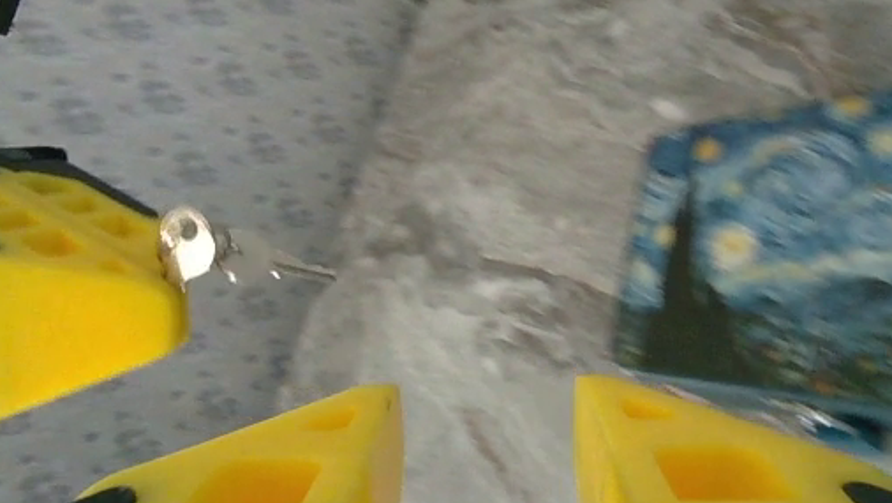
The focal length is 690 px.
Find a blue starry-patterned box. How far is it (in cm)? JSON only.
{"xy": [836, 253], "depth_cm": 27.1}
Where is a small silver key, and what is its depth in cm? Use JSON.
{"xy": [198, 247], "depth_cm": 14.4}
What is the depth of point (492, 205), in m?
0.59
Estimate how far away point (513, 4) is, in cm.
72.0
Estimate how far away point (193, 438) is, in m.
0.75
